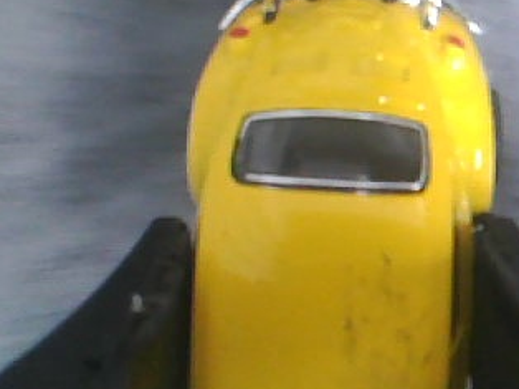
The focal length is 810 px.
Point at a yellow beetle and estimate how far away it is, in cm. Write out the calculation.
Pixel: (342, 129)
Edge pixels: (197, 246), (470, 251)
Apparent span = √((470 − 197)² + (251 − 246)²) = 273 px
Physical span ≈ 3.5 cm
Depth = focal length × physical span ÷ apparent span = 810 × 3.5 ÷ 273 = 10.4 cm
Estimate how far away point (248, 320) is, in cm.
8.3
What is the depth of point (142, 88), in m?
0.16
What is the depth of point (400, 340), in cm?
8.1
